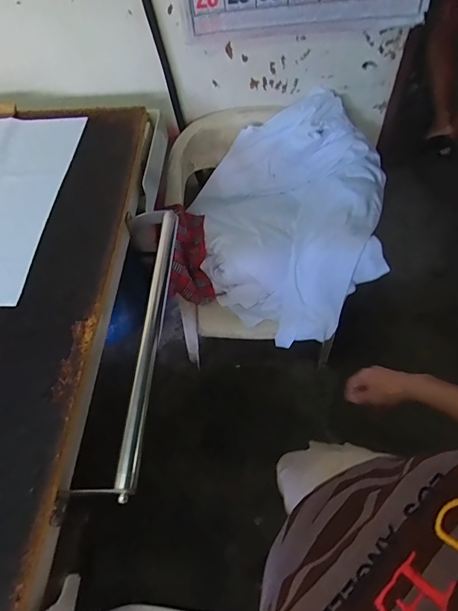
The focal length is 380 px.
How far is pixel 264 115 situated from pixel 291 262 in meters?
0.44

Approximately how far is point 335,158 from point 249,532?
3.706 feet

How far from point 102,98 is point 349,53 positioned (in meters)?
0.65

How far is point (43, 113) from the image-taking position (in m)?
0.99

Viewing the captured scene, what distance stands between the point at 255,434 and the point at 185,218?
78.8 cm

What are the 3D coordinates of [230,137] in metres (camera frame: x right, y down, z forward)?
(0.004, -0.500, 1.142)

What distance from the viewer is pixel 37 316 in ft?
2.08

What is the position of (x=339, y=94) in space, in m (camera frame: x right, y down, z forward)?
(0.311, -0.597, 1.081)

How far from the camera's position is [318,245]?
3.503 ft

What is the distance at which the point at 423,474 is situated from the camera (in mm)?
283

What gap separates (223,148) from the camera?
1167 millimetres

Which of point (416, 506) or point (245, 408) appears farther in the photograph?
point (245, 408)

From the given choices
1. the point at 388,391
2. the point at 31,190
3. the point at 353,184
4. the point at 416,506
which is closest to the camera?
the point at 416,506

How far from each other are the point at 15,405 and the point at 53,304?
6.83 inches

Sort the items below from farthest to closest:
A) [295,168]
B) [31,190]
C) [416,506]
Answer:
[295,168] > [31,190] > [416,506]

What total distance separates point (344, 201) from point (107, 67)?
28.83 inches

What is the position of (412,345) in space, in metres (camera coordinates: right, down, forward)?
(0.754, 0.165, 1.578)

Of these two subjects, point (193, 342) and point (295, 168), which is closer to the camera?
point (295, 168)

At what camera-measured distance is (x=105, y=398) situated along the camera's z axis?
52.80 inches

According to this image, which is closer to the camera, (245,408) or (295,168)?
(295,168)

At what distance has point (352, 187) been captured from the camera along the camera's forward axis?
1.01m

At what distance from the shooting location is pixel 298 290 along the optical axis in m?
1.10

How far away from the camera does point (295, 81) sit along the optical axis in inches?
41.57
